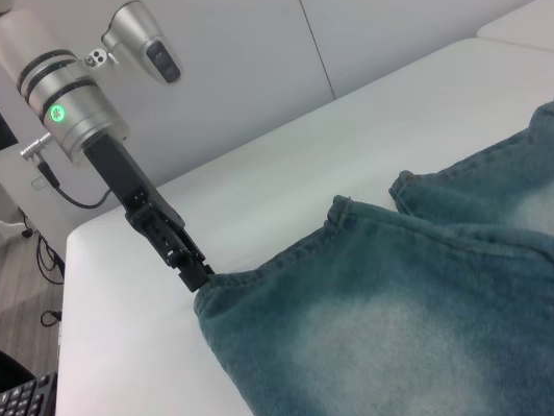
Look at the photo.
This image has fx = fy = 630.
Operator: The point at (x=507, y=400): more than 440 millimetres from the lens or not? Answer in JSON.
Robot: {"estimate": false}
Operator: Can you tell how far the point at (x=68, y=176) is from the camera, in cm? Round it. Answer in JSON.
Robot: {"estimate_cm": 79}
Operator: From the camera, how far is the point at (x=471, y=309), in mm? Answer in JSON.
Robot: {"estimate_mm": 400}
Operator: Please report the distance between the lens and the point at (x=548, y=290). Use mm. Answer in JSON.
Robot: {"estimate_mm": 384}
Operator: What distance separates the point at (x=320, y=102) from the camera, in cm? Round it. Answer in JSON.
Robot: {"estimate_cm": 86}
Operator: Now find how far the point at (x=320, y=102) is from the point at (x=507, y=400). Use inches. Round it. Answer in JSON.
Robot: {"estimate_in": 23}
